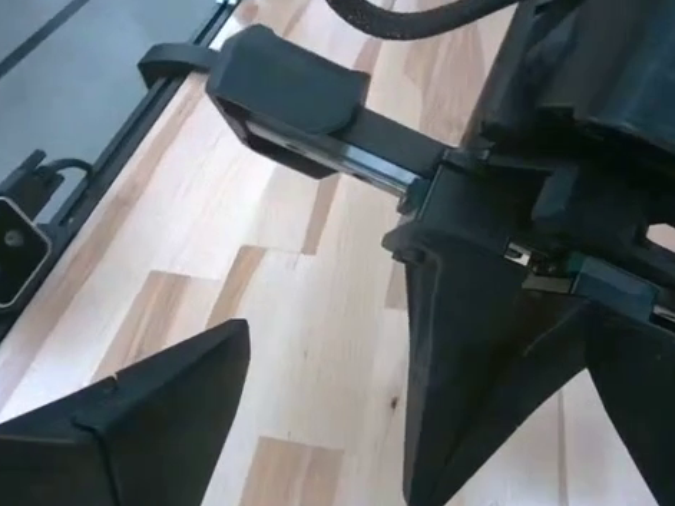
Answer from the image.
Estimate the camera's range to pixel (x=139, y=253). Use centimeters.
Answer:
27.1
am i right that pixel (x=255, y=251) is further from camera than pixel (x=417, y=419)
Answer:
yes
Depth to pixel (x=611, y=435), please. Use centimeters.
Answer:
19.5
